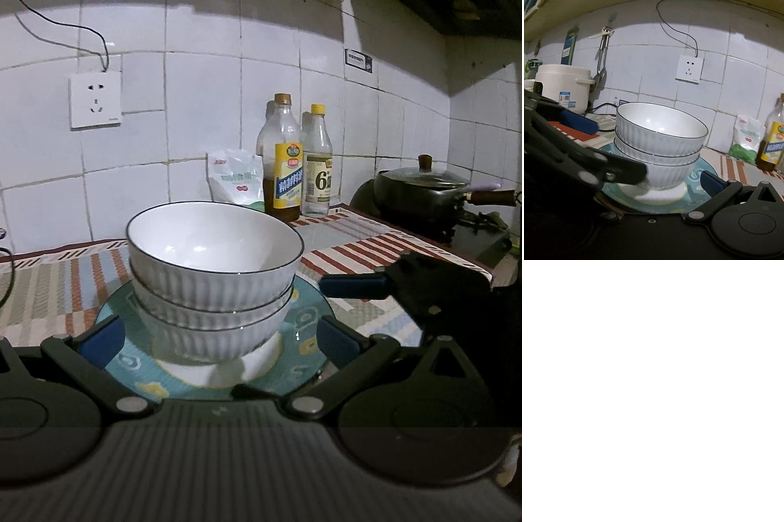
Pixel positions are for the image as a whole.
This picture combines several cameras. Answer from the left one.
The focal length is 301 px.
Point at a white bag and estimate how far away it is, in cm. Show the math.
Position in the image: (237, 177)
Edges: (207, 177), (262, 177)
Span in the image = 262 − 207 = 55 px
Real span ≈ 10.8 cm
Distance = focal length × real span / span in the image = 301 × 10.8 / 55 = 59.1 cm
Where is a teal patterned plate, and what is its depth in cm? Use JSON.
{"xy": [307, 325], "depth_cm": 24.5}
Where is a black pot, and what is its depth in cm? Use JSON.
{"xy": [424, 193], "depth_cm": 54.3}
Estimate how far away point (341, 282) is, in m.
0.198
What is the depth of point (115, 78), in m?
0.419
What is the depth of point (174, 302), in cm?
16.9
